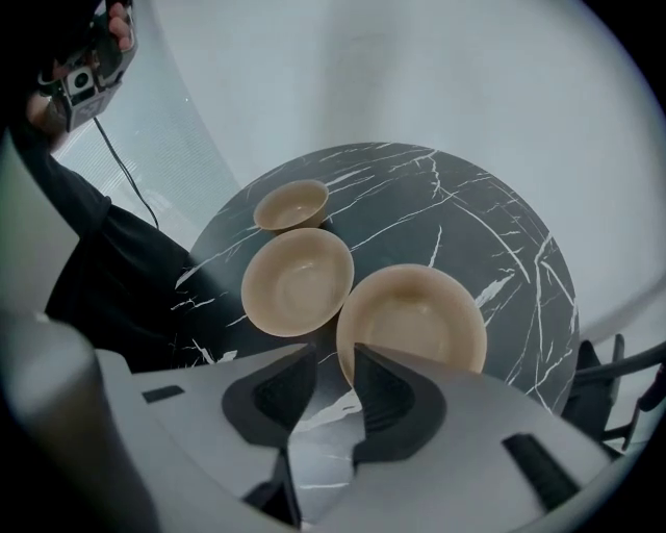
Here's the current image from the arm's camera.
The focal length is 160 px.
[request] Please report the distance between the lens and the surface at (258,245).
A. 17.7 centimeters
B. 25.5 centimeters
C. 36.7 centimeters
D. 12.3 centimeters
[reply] B
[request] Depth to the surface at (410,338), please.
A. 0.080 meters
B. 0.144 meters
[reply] B
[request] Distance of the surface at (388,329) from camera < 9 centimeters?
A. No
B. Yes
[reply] A
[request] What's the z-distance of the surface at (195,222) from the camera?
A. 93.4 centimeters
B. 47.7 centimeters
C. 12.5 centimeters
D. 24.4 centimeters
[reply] A
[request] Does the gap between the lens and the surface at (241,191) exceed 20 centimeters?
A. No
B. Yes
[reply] B
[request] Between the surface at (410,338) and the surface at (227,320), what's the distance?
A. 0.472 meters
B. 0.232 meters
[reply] B
